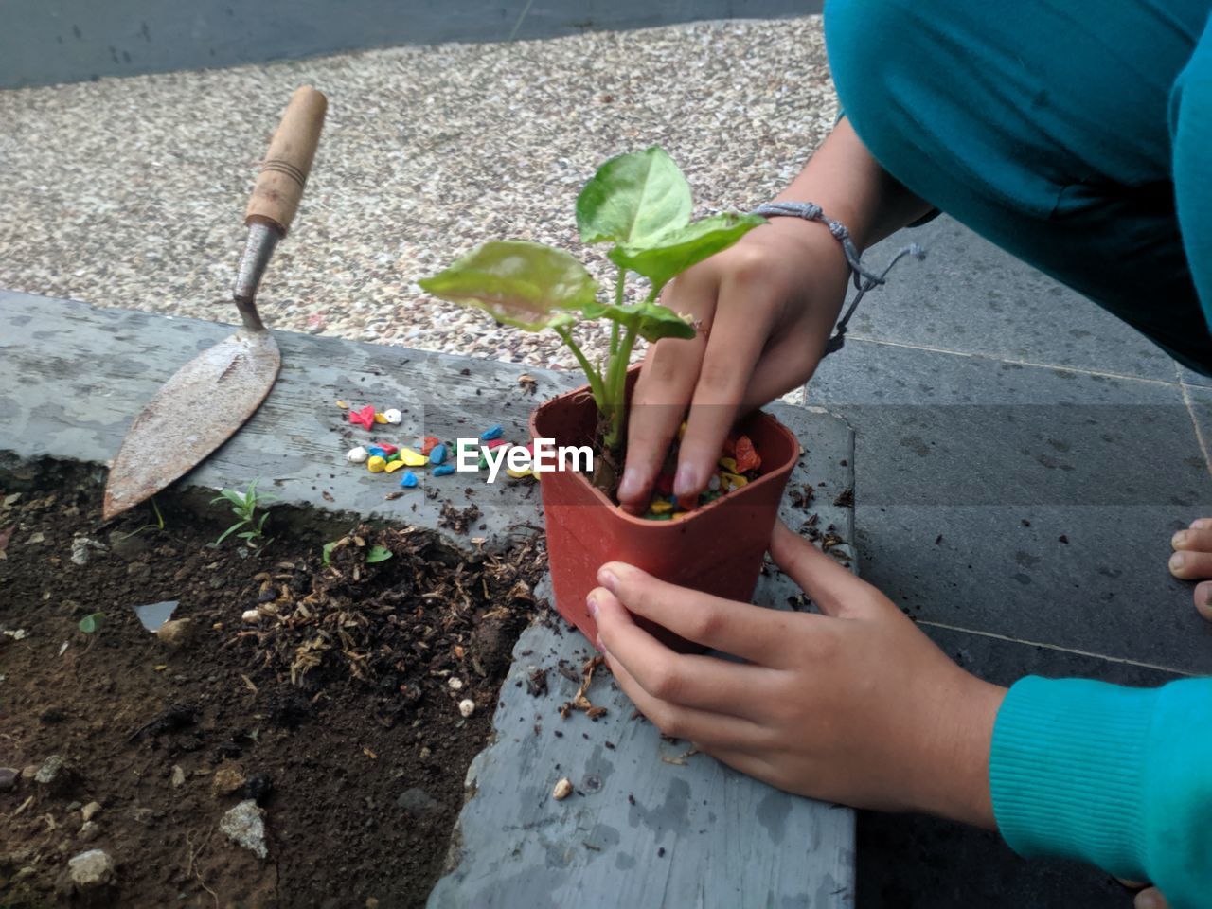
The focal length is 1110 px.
(1) Give the depth of the garden trowel relative to the camera. (Unit: millimetres)
Solution: 657 millimeters
(2) In terms of depth, which comes first from the camera: the red plastic flower pot or the gray cord bracelet?
Solution: The red plastic flower pot
(3) For this photo, is the spot at <1209, 601> or the potted plant closer to the camera?
Solution: The potted plant
